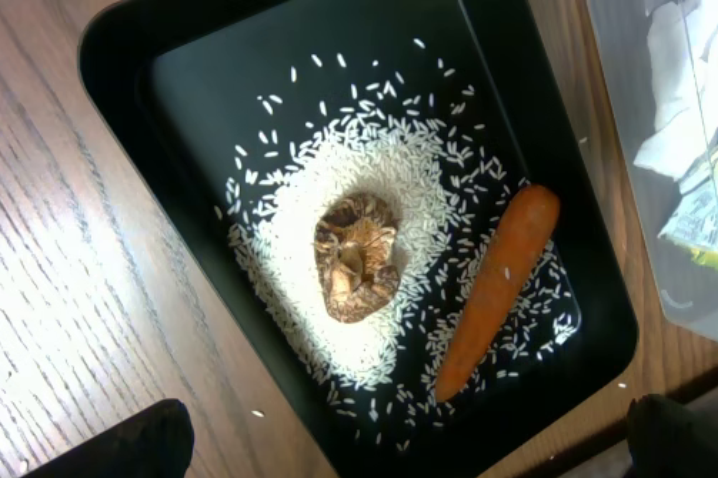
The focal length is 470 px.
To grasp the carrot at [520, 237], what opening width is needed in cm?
2.3 centimeters

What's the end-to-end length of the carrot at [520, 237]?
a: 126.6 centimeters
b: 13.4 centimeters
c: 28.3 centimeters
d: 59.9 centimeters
b: 13.4 centimeters

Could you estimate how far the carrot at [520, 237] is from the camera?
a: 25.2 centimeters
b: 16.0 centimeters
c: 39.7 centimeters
a: 25.2 centimeters

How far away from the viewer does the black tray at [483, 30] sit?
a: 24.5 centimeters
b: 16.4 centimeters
a: 24.5 centimeters

